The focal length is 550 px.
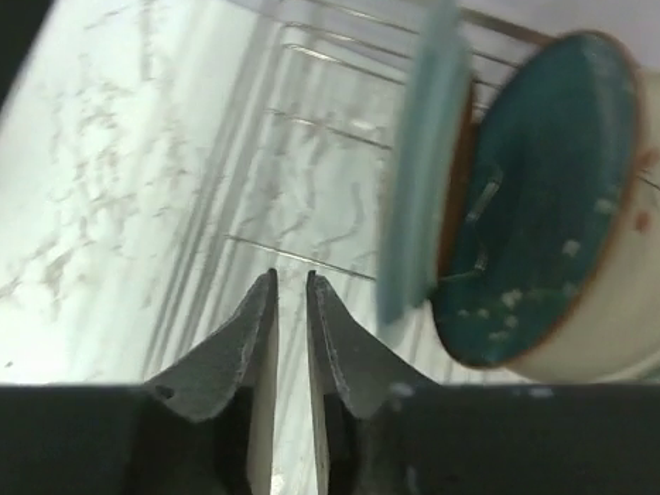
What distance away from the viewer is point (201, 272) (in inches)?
16.75

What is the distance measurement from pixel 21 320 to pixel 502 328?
13.11 inches

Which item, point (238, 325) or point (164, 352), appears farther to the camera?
point (164, 352)

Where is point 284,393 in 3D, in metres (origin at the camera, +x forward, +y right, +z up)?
(0.422, -0.035, -0.110)

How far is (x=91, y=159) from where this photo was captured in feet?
1.395

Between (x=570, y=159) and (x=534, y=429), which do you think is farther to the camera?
(x=570, y=159)

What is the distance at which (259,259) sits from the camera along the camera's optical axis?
0.436 metres

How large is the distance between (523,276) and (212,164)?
0.251m

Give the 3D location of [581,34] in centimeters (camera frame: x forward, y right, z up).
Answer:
(32.2, 14.7, 12.4)

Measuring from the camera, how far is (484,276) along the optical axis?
0.371 m

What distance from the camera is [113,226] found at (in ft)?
1.376

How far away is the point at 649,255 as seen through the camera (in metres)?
0.316

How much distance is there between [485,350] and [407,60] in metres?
0.260

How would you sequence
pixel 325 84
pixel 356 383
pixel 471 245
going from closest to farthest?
pixel 356 383 < pixel 471 245 < pixel 325 84

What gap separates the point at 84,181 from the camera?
1.383 feet

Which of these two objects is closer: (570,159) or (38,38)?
(570,159)

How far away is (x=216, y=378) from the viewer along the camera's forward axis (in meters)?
0.087

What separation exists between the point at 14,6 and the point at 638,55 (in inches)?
19.04

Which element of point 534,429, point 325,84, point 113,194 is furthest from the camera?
point 325,84

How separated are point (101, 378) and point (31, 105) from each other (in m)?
0.223

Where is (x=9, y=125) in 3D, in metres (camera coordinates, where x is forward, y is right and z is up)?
(0.418, -0.255, 0.097)

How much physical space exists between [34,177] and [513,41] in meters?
0.382

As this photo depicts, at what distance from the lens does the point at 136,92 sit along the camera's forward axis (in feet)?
1.450
